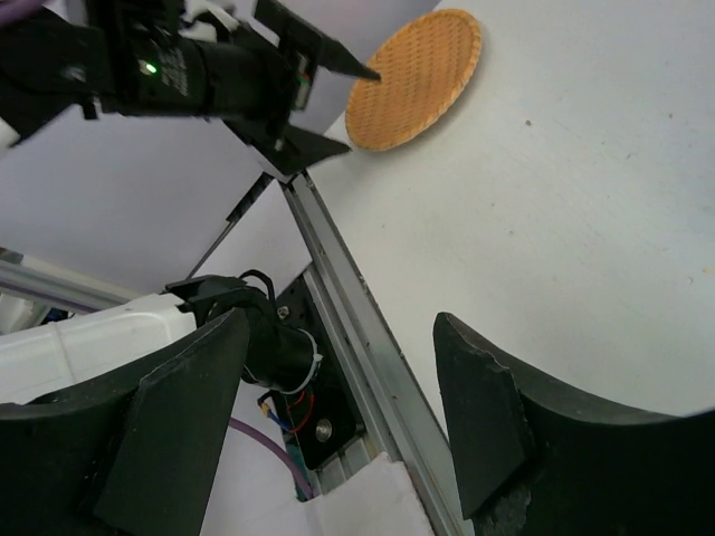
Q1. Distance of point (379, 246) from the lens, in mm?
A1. 444 millimeters or so.

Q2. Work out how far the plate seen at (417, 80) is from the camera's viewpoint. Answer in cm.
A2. Roughly 48.8 centimeters.

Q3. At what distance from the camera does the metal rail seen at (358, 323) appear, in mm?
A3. About 430 millimeters from the camera.

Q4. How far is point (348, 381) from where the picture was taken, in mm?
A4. I'd estimate 402 millimeters.

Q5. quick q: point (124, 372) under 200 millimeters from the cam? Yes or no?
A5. Yes.

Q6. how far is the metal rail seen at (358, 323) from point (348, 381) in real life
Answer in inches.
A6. That's roughly 2.3 inches.

